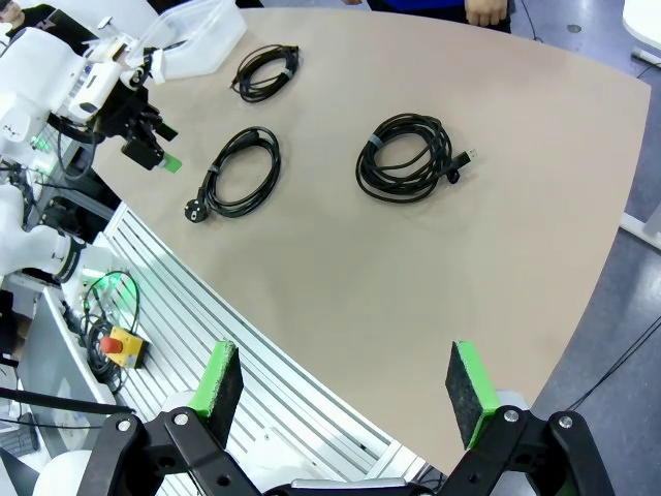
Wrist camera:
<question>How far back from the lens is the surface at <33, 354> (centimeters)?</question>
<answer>approx. 93.7 centimeters</answer>
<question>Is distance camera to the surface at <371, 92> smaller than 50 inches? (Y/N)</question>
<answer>Y</answer>
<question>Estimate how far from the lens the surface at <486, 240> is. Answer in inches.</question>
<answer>approx. 16.3 inches</answer>
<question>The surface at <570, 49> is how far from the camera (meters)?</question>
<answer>approx. 1.405 meters</answer>
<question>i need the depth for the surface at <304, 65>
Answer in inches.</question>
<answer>approx. 25.7 inches</answer>
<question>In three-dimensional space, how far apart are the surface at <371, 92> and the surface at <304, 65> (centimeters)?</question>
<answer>approx. 18.0 centimeters</answer>
